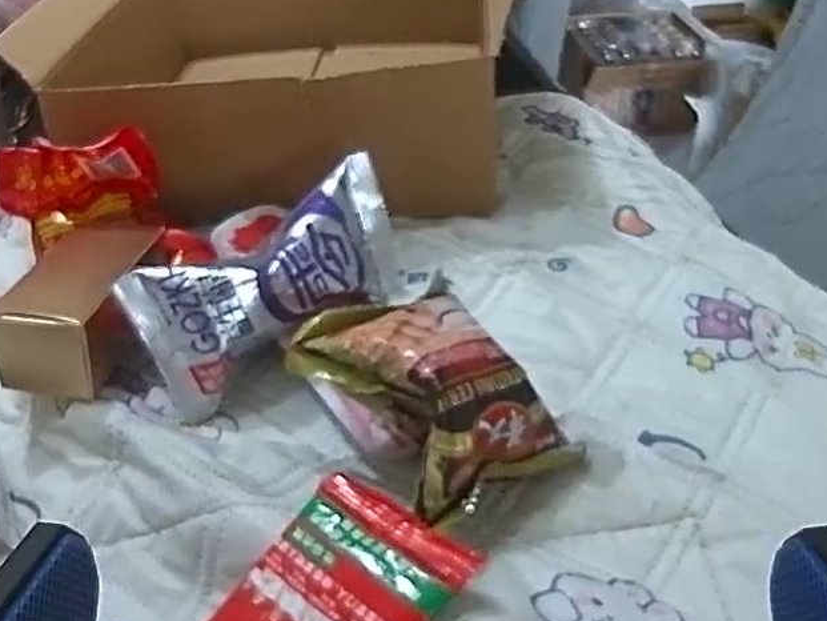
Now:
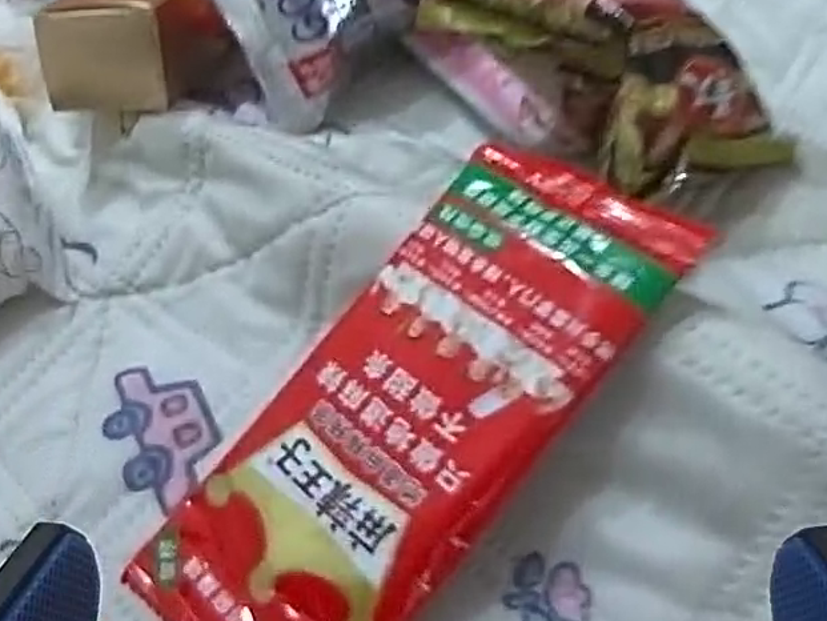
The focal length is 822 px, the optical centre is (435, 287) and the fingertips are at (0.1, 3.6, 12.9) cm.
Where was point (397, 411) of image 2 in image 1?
out of view
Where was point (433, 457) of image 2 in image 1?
out of view
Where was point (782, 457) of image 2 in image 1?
out of view
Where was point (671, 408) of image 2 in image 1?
out of view
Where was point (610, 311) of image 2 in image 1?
[404, 615]
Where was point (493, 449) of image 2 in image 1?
out of view
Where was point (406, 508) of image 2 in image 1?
out of view
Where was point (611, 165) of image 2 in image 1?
[420, 494]
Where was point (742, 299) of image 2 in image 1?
[515, 592]
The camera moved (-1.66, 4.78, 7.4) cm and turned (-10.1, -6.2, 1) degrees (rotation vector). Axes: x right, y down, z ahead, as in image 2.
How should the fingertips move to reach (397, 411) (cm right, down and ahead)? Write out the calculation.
Same point in image 1: out of view, so can't triangulate
Depth ≈ 16.0 cm
Right of the camera = (x - centre x) · depth / focal length = (397 - 435) · 16.0 / 822 = -0.7 cm
Down from the camera = (y - centre y) · depth / focal length = (411 - 287) · 16.0 / 822 = 2.4 cm
From the fingertips = (right, down, depth) - fingertips = (-0.7, 2.4, 16.0) - (0.1, 3.6, 12.9) = (-0.8, -1.2, 3.1) cm
Between the fingers? no
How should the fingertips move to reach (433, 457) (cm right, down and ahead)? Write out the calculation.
Same point in image 1: out of view, so can't triangulate
Depth ≈ 15.3 cm
Right of the camera = (x - centre x) · depth / focal length = (433 - 435) · 15.3 / 822 = 0.0 cm
Down from the camera = (y - centre y) · depth / focal length = (457 - 287) · 15.3 / 822 = 3.2 cm
From the fingertips = (right, down, depth) - fingertips = (0.0, 3.2, 15.3) - (0.1, 3.6, 12.9) = (-0.1, -0.4, 2.4) cm
Between the fingers? no
